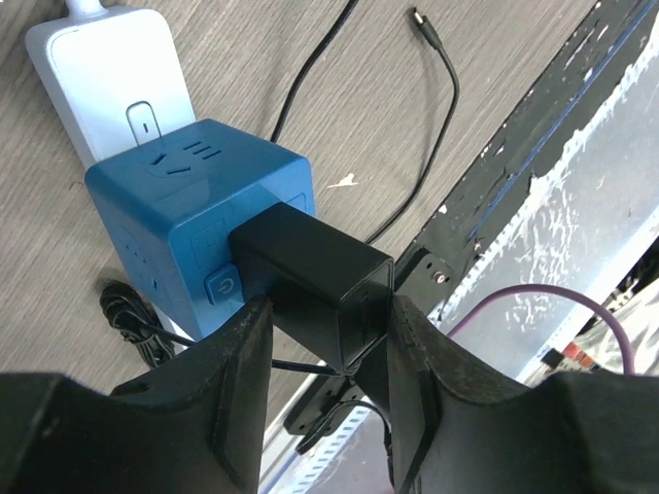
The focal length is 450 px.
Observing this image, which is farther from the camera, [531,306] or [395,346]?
[531,306]

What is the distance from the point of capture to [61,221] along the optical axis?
19.7 centimetres

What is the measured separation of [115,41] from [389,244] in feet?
0.783

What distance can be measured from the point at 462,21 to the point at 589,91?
19.4 cm

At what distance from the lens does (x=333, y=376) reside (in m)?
0.378

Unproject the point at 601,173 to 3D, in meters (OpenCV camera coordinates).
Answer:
(0.307, -0.083, 0.496)

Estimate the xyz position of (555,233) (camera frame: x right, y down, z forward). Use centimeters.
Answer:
(25.9, -1.6, 50.7)

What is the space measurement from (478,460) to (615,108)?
1.627 ft

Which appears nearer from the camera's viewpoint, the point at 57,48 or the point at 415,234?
the point at 57,48

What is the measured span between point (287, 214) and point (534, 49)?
0.915 feet

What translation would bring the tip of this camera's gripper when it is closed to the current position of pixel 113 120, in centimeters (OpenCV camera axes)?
(-7.5, -6.4, 0.8)

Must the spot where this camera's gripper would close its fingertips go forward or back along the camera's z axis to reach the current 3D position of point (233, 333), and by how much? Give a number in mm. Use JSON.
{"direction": "back", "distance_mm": 45}

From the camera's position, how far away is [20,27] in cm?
15.6

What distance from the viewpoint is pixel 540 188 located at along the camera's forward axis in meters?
0.431

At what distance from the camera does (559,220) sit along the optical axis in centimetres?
49.4

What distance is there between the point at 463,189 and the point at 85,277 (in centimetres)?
27.9

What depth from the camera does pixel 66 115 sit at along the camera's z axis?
0.506 feet

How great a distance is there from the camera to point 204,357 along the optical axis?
0.090m

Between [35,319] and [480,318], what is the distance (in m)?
0.436

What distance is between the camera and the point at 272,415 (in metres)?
0.372

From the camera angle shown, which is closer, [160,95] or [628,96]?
[160,95]

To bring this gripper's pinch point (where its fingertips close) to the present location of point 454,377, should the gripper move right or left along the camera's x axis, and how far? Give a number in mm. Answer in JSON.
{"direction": "right", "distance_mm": 24}

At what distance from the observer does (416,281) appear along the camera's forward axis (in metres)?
0.370

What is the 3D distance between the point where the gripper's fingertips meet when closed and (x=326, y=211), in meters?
0.145

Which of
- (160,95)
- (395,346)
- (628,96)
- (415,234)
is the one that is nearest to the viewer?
(395,346)

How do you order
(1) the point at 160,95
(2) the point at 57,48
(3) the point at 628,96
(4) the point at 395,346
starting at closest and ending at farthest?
1. (4) the point at 395,346
2. (2) the point at 57,48
3. (1) the point at 160,95
4. (3) the point at 628,96

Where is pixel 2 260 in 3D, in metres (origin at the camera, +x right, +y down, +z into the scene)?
(-0.142, 0.006, 0.192)
